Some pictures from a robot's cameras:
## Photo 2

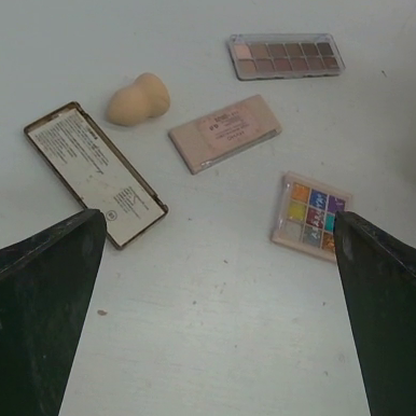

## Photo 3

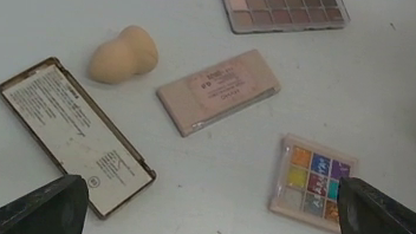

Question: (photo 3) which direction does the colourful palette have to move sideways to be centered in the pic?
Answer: left

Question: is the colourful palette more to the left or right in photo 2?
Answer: right

